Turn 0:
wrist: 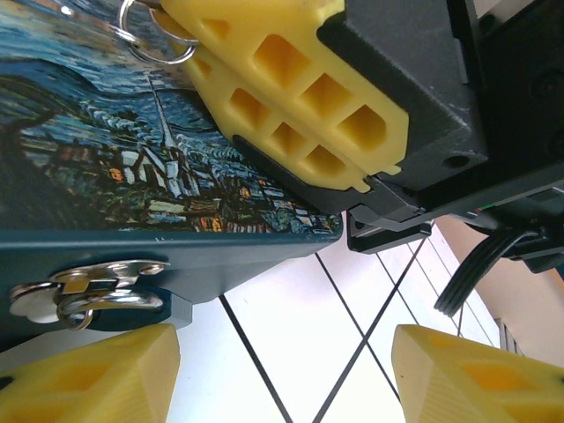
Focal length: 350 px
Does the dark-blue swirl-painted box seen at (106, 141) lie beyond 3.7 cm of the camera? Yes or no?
Yes.
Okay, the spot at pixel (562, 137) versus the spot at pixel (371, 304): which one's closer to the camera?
The spot at pixel (562, 137).
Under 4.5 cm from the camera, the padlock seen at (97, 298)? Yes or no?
No.
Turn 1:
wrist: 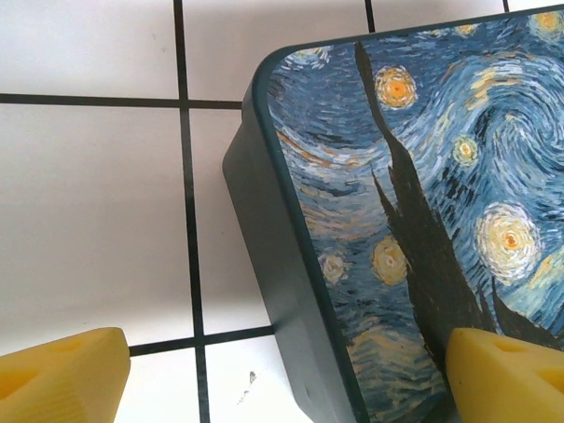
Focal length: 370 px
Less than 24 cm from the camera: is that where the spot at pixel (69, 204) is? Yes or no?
Yes.
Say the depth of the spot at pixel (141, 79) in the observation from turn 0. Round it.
Around 8 cm.
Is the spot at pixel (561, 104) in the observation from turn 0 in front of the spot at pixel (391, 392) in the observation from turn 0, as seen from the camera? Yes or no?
Yes.
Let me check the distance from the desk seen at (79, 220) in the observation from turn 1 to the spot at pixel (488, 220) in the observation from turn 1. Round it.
Around 14 cm.
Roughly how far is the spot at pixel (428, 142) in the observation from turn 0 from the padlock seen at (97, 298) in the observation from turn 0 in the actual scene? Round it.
Around 8 cm.
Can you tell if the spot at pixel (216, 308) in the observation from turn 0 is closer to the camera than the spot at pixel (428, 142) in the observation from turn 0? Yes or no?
No.
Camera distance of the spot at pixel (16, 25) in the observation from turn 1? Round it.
Around 14 cm.
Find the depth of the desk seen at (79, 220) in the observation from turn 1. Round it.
Around 14 cm.
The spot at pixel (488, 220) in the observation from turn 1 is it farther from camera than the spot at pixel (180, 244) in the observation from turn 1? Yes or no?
No.
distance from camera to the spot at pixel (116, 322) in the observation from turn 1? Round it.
Around 14 cm.
